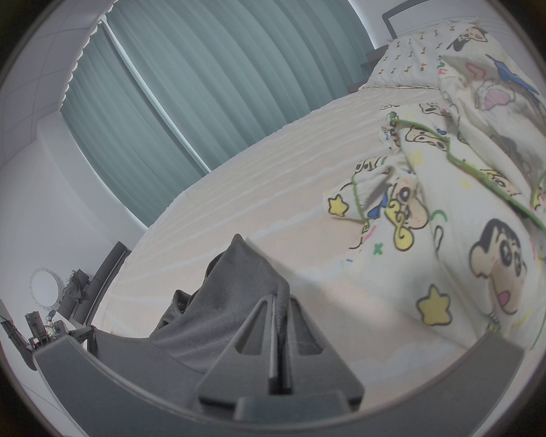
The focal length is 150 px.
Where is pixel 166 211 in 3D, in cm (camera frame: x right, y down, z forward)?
(-81.3, -5.6, 102.1)

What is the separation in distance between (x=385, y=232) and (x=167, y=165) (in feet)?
6.01

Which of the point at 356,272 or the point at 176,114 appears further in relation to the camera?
the point at 176,114

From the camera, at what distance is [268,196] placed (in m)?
0.26

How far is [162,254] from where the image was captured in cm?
36.8

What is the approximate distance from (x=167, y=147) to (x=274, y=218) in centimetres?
162.7

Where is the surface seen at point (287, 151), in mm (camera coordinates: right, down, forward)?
(42, -191, 413)

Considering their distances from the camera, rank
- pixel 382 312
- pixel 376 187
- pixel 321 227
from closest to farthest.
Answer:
pixel 382 312, pixel 376 187, pixel 321 227

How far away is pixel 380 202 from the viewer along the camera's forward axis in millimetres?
98

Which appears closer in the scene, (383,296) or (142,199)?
(383,296)

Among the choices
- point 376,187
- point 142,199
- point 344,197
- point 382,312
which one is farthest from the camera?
point 142,199

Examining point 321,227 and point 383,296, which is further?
point 321,227

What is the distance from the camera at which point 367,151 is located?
202mm

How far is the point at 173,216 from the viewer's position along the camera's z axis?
66.8cm

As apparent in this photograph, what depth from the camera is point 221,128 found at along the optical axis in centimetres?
115.6

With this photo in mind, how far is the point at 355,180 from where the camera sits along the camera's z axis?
108mm

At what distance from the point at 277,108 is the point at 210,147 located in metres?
0.68

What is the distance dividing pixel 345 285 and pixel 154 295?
0.34 m

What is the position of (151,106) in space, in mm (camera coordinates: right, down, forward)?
(-1125, -1020, 962)

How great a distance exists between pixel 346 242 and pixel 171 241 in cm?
46.6

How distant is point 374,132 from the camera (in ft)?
0.77

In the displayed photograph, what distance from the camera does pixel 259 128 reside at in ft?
3.79

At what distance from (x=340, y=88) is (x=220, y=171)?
3.730 feet
